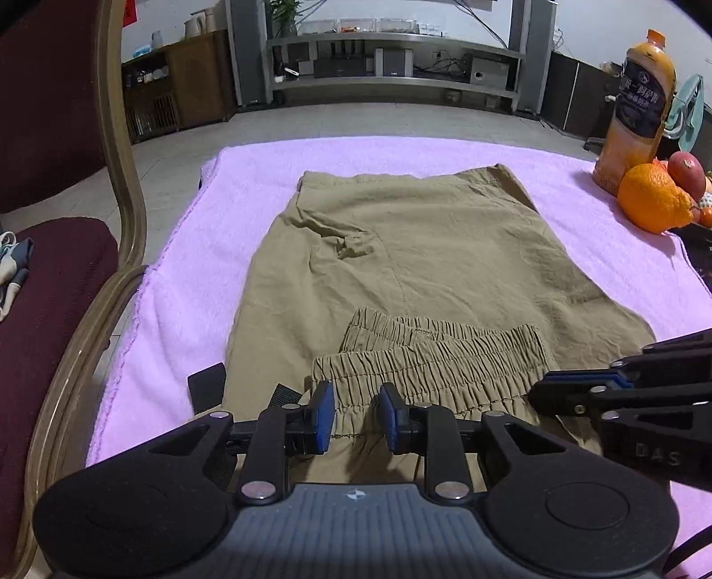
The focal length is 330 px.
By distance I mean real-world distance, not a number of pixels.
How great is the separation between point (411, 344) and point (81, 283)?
266 millimetres

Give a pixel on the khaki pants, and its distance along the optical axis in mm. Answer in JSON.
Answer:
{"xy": [423, 267], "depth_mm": 249}

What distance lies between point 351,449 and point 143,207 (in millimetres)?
314

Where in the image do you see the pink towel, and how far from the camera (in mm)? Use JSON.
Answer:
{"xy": [187, 267], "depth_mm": 260}

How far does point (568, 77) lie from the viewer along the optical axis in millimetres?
1403

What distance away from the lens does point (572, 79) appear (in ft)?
4.52

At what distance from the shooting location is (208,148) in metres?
1.43

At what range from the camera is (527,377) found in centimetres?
16.6

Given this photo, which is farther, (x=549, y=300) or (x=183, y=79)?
(x=183, y=79)

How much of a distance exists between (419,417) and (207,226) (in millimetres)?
283

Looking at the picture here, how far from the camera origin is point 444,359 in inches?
6.85

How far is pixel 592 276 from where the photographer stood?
0.835 feet

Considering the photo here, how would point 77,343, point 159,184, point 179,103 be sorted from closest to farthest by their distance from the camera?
point 77,343 → point 159,184 → point 179,103

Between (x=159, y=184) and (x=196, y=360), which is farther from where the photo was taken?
(x=159, y=184)

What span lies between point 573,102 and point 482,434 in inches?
94.59

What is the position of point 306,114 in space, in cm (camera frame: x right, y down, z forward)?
(-29.6, -116.6, 168.0)

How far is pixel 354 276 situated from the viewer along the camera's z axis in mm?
236

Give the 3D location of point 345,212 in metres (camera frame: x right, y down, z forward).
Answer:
(-0.011, -0.092, 0.293)

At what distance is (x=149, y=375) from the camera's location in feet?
0.62
